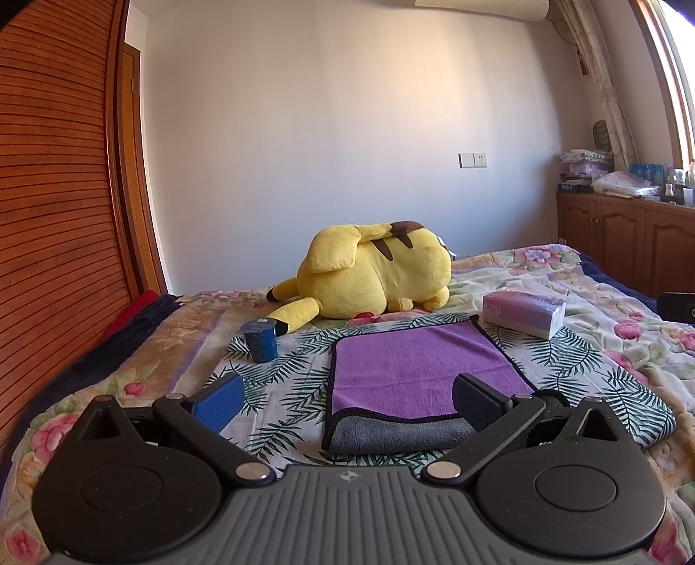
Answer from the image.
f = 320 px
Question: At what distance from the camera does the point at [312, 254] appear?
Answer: 71.8 cm.

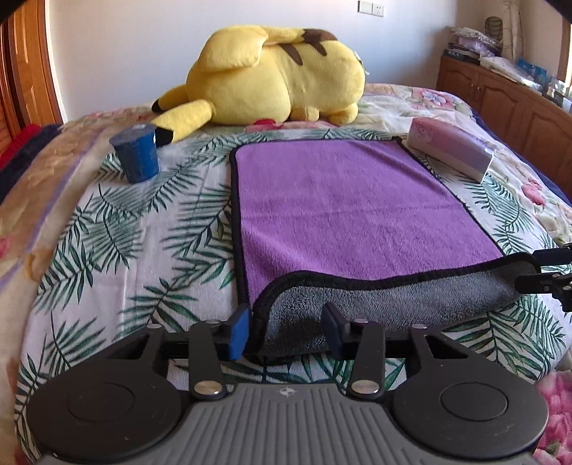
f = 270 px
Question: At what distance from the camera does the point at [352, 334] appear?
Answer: 10.0 cm.

